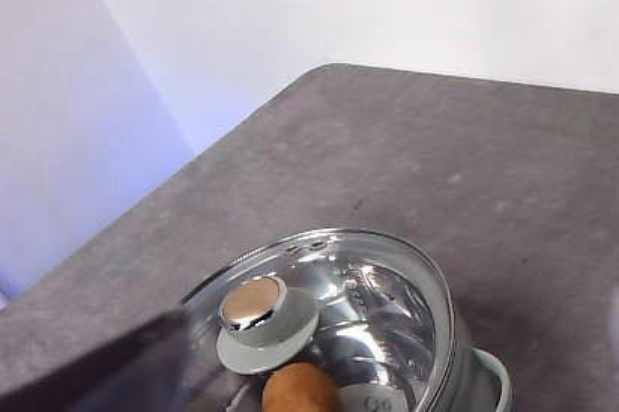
### Do you know how far the fingertips are from the knob at 259,313 in m?
0.333

